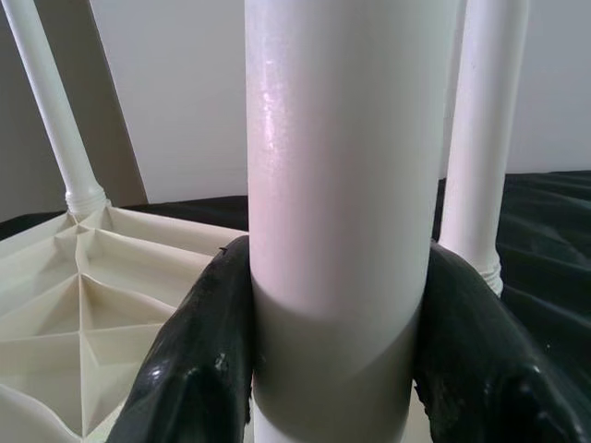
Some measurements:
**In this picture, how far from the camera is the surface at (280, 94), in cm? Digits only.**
6.2

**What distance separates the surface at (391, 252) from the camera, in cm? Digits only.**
6.3

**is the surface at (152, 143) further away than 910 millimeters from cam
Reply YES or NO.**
NO

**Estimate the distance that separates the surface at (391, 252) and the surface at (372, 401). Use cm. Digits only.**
3.0

